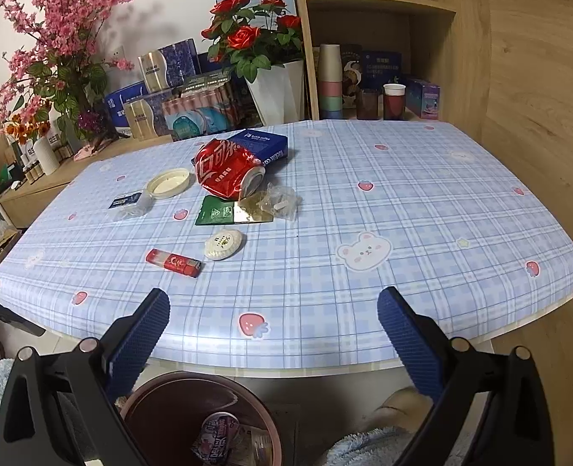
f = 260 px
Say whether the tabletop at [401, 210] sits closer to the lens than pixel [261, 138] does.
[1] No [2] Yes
2
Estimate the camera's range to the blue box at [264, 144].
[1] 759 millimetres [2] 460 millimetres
2
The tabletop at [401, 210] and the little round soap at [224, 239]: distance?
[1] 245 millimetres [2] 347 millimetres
1
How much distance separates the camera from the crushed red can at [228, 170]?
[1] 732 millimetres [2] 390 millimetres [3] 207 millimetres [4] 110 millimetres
2
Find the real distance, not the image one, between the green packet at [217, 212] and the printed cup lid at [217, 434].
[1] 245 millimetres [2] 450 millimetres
2
